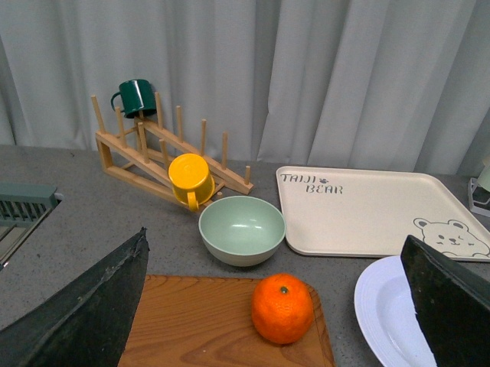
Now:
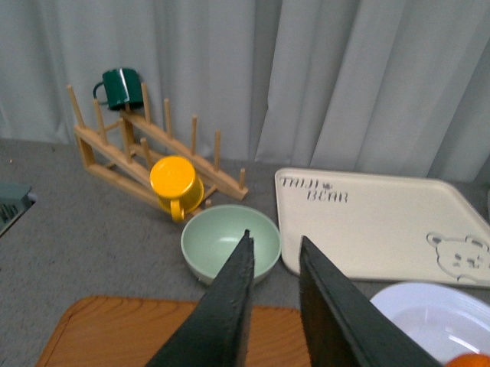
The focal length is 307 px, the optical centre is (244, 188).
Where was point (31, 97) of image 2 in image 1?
[53, 107]
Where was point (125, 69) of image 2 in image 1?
[139, 80]
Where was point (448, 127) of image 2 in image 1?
[430, 125]
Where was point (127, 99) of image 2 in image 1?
[141, 107]
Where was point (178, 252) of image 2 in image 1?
[194, 238]
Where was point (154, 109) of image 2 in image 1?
[165, 116]
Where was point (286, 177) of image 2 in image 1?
[286, 174]
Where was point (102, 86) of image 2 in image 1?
[118, 95]
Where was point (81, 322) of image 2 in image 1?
hidden
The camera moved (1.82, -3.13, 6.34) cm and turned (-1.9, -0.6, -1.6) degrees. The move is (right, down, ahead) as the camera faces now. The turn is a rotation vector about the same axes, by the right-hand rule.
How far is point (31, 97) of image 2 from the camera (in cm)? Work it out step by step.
In image 1: (53, 107)
Lens distortion: small
Corrected for the turn = (53, 107) rotated by (1.9, 0.6, 1.6) degrees = (58, 91)
Shift in x = 58 - 31 = 27 px
Pixels from centre = 58 - 244 = -186 px
Depth = (focal length × move right - pixels from centre × move ahead) / shift = (307 × 1.82 - (-186) × 6.34) / 27 = (558.74 - (-1179.24)) / 27 = 1737.98 / 27 = 64.4 cm
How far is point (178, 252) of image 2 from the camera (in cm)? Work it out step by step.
In image 1: (194, 238)
Lens distortion: small
Corrected for the turn = (194, 238) rotated by (1.9, 0.6, 1.6) degrees = (196, 226)
Shift in y = 226 - 252 = -26 px
Pixels from centre = 226 - 188 = 38 px
Depth = (focal length × move down - pixels from centre × move ahead) / shift = (307 × (-3.13) - 38 × 6.34) / (-26) = (-960.91 - 240.92) / (-26) = -1201.83 / (-26) = 46.2 cm
